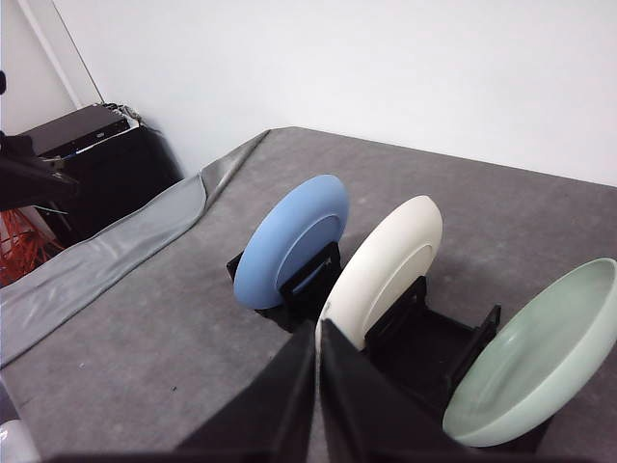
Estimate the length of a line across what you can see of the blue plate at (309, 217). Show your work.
True size ≈ 18.6 cm
Edges: (237, 299), (341, 184)
Size in pixels = √((341 − 237)² + (299 − 184)²) = 155 px
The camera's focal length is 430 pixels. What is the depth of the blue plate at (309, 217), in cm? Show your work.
Distance from the camera = focal length × true size ÷ size in pixels = 430 × 18.6 ÷ 155 = 51.6 cm
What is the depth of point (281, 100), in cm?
111.6
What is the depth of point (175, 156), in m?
1.80
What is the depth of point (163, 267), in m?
0.75
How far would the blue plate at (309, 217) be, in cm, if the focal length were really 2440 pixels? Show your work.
Distance from the camera = focal length × true size ÷ size in pixels = 2440 × 18.6 ÷ 155 = 292.8 cm
